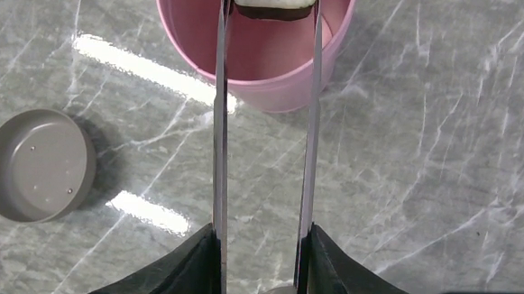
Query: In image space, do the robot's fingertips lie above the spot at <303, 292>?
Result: yes
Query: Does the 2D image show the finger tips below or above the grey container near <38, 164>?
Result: below
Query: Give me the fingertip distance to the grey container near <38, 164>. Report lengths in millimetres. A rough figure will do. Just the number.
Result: 319
